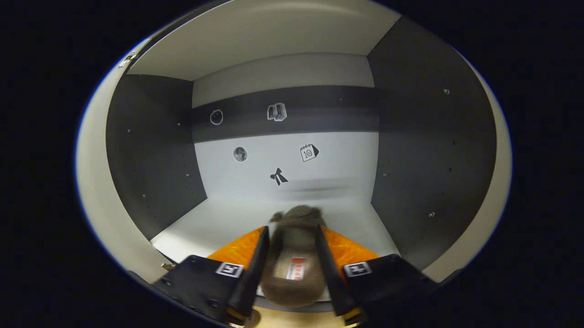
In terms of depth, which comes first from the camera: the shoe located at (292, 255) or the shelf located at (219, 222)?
The shoe.
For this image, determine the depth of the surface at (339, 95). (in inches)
10.7 inches.
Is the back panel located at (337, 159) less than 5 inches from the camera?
No.
